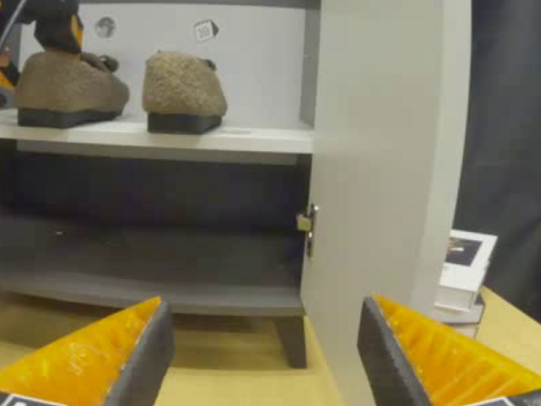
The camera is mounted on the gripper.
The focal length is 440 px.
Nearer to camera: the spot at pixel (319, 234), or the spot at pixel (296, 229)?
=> I'd say the spot at pixel (319, 234).
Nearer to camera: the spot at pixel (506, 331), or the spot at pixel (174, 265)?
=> I'd say the spot at pixel (174, 265).
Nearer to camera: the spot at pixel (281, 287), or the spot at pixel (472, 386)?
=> I'd say the spot at pixel (472, 386).
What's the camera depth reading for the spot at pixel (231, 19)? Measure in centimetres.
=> I'd estimate 63.4 centimeters.
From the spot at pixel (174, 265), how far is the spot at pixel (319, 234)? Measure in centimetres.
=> Somewhere around 20.5 centimeters.
